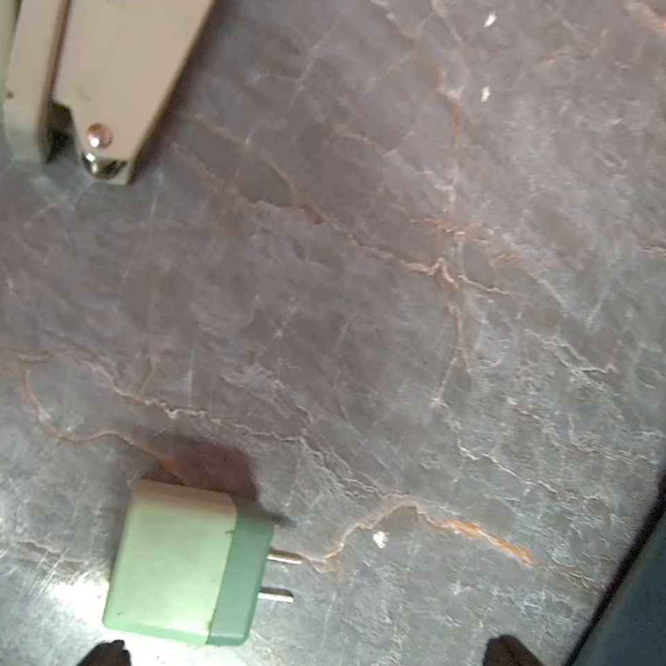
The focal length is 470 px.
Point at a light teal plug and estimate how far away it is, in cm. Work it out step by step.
Pixel: (187, 574)
Edges: (117, 551), (262, 579)
Span in pixels = √((262 − 117)² + (579 − 551)²) = 148 px
Actual span ≈ 4.5 cm
Depth = focal length × actual span / span in pixels = 470 × 4.5 / 148 = 14.3 cm
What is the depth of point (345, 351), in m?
0.186
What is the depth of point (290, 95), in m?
0.175
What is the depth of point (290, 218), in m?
0.177
